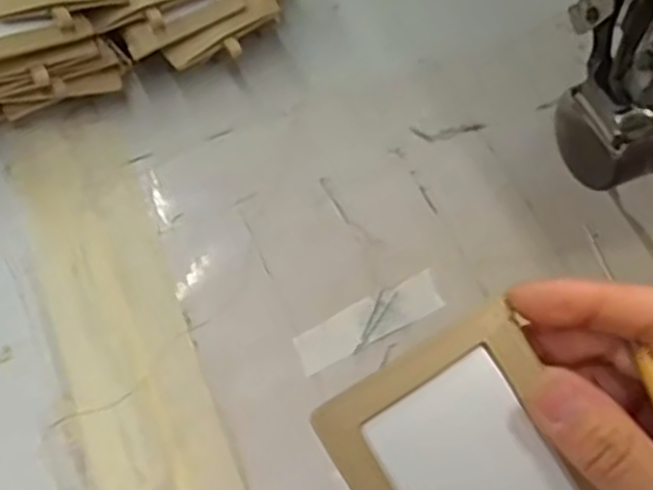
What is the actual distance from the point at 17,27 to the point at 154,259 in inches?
5.45

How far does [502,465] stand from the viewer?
23.1cm

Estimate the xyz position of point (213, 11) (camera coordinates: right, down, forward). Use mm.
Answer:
(-66, -136, 473)

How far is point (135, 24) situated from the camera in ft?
1.498

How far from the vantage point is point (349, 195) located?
45.7 centimetres

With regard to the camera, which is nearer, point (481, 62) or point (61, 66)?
point (61, 66)

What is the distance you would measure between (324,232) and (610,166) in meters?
0.174

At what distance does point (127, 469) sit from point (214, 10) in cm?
26.7

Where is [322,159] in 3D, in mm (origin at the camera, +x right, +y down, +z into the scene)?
(-2, -50, 468)

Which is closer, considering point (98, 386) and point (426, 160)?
point (98, 386)

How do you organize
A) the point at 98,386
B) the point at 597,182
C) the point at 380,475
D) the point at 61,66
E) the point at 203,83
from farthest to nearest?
the point at 203,83, the point at 61,66, the point at 98,386, the point at 597,182, the point at 380,475

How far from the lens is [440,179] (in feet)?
1.524

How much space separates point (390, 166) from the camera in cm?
46.8

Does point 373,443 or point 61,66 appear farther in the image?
point 61,66

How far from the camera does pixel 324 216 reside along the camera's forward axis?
0.449m

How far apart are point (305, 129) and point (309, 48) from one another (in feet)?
0.233

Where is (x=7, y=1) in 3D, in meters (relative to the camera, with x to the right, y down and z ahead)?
(-0.169, -0.128, 0.431)

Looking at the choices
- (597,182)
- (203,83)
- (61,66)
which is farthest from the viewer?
(203,83)

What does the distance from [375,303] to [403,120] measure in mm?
128

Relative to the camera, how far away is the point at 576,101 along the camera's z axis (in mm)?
324

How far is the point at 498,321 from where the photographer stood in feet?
0.789

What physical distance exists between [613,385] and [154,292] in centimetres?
25.5

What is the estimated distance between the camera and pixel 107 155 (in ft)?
1.540
